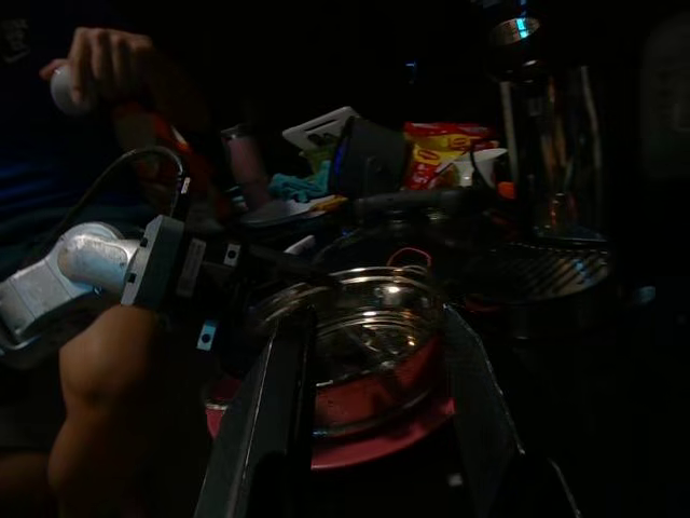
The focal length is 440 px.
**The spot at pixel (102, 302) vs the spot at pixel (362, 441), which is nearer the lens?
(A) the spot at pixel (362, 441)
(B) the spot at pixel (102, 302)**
A

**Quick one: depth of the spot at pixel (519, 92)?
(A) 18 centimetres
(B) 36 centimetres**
B

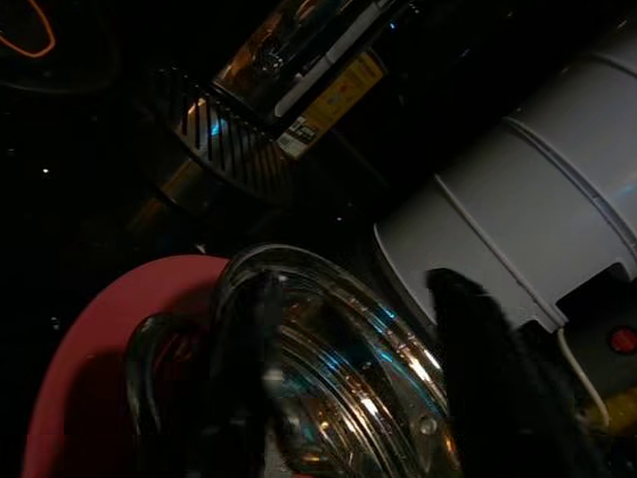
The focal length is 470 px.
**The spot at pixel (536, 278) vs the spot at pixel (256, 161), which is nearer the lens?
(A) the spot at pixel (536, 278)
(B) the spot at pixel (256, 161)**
B

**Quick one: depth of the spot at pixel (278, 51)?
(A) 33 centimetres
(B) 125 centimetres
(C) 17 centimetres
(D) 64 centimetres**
A

